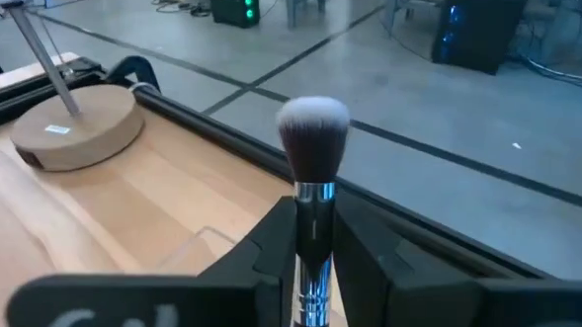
Say the depth of the spot at pixel (x=312, y=254). Tell me briefly. Roughly 9.5 cm.
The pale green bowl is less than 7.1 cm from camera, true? There isn't a pale green bowl in this view.
Distance of the makeup brush from the lens? Tell me briefly. The depth is 9.0 cm.
Tell me the distance from the viewpoint to the spot at pixel (x=467, y=211). Tell me briefly. It's 133.2 cm away.
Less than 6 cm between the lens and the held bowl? This photo doesn't show any held bowl.
Give a pixel on the silver ferrule, and its distance along the optical axis in cm. (x=314, y=199), 9.4 cm
